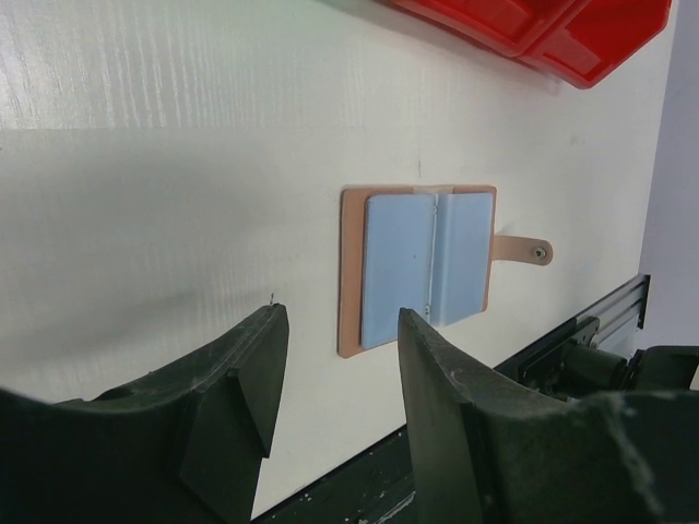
Q: Compute the depth of the point at (588, 49) in camera coordinates.
A: 323 mm or so.
Q: How much extra depth does the point at (203, 292) have over the point at (201, 475)?
A: Approximately 131 mm.
Q: Compare the point at (448, 174) with the point at (671, 306): which one is closer to the camera?
A: That would be the point at (448, 174).
Q: What depth would a depth sensor at the camera report for the point at (538, 259)?
A: Roughly 341 mm.
Q: What's the depth to the point at (614, 278)?
A: Its depth is about 592 mm.
Q: What is the Euclidean distance between the point at (201, 475) and the point at (448, 174)?
A: Best guess: 270 mm.
